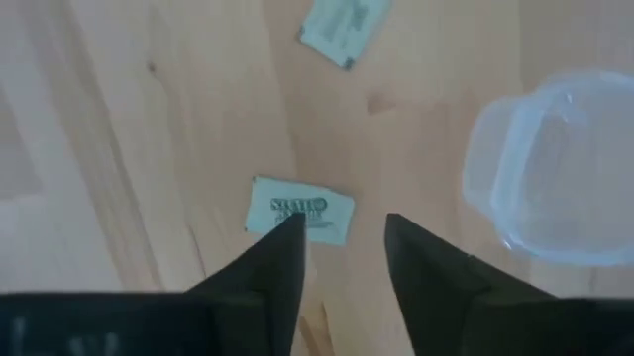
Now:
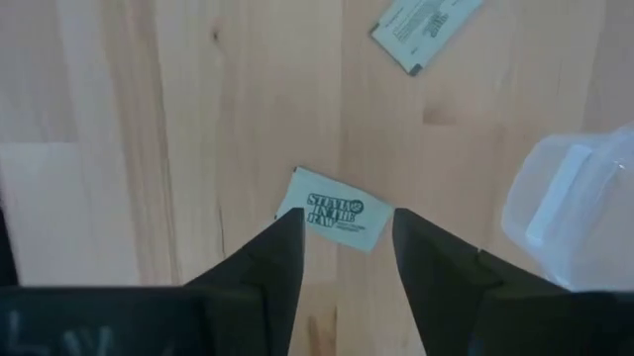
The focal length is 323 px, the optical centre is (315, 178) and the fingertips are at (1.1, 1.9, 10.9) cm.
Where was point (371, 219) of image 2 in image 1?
[337, 214]
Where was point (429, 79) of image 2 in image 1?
[363, 70]
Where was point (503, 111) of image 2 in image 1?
[441, 87]
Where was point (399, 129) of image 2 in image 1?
[346, 122]
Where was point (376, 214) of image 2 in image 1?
[341, 207]
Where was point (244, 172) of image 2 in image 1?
[206, 190]
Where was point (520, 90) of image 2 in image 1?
[453, 64]
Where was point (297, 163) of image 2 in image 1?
[255, 173]
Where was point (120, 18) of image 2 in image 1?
[58, 67]
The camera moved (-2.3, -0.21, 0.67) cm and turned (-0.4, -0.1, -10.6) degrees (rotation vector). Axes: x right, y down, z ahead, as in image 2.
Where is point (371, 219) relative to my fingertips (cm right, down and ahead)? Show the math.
Match in image 1: (337, 214)
Lens distortion: small
Corrected for the turn = (337, 214) rotated by (0.4, 0.1, 10.6) degrees = (331, 215)
Disparity in x = 331 - 371 = -40 px
Pixels from centre = 331 - 315 = 16 px
Depth = (focal length * move right - pixels from centre * move ahead) / disparity = (323 * (-2.3) - 16 * 0.67) / (-40) = (-742.9 - 10.72) / (-40) = -753.62 / (-40) = 18.8 cm
Right of the camera = (x - centre x) * depth / focal length = (371 - 315) * 18.8 / 323 = 3.3 cm
Down from the camera = (y - centre y) * depth / focal length = (219 - 178) * 18.8 / 323 = 2.4 cm
From the fingertips = (right, down, depth) - fingertips = (3.3, 2.4, 18.8) - (1.1, 1.9, 10.9) = (2.2, 0.5, 7.9) cm
Between the fingers? no
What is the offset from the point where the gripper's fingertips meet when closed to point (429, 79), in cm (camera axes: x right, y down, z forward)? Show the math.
Match in image 1: (363, 70)
Lens distortion: small
Corrected for the turn = (363, 70) rotated by (0.4, 0.1, 10.6) degrees = (383, 78)
Disparity in x = 383 - 429 = -46 px
Pixels from centre = 383 - 315 = 68 px
Depth = (focal length * move right - pixels from centre * move ahead) / disparity = (323 * (-2.3) - 68 * 0.67) / (-46) = (-742.9 - 45.56) / (-46) = -788.46 / (-46) = 17.1 cm
Right of the camera = (x - centre x) * depth / focal length = (429 - 315) * 17.1 / 323 = 6.0 cm
Down from the camera = (y - centre y) * depth / focal length = (79 - 178) * 17.1 / 323 = -5.2 cm
From the fingertips = (right, down, depth) - fingertips = (6.0, -5.2, 17.1) - (1.1, 1.9, 10.9) = (4.9, -7.1, 6.2) cm
Between the fingers? no
